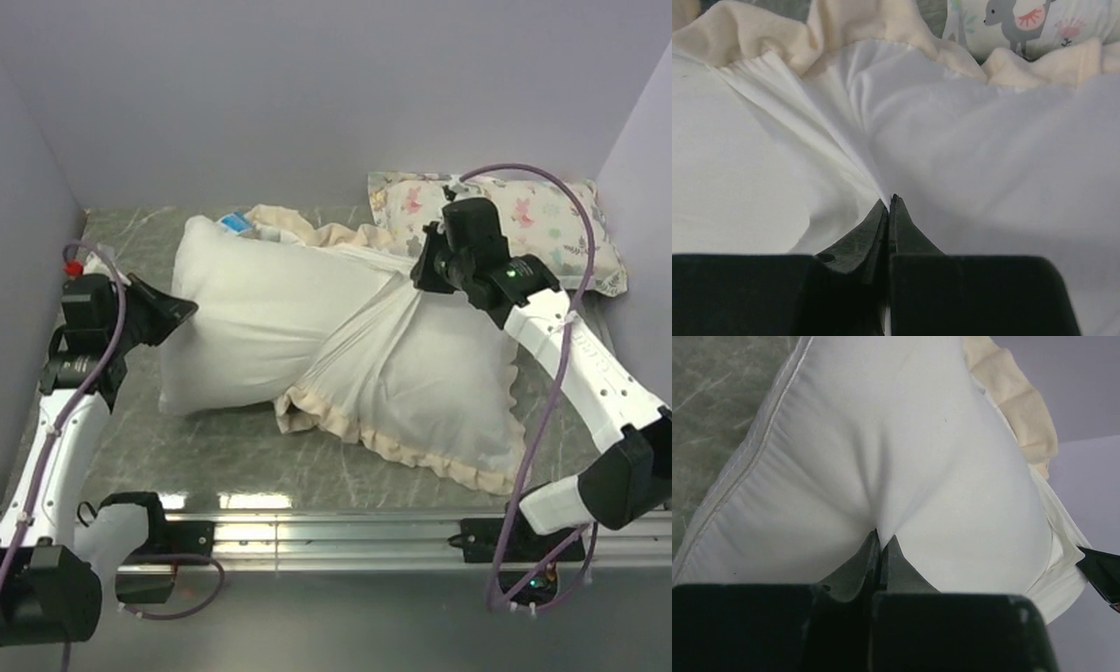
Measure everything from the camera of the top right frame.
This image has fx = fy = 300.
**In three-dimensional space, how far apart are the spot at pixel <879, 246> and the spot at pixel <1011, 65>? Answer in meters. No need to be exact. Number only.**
0.22

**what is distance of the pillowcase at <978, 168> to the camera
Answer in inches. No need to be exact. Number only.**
8

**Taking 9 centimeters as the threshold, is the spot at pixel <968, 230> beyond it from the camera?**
Yep.

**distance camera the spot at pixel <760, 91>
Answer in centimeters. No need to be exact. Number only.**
23

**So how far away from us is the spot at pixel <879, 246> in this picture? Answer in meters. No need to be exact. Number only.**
0.09

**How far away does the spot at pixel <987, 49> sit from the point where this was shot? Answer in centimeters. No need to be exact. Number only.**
30

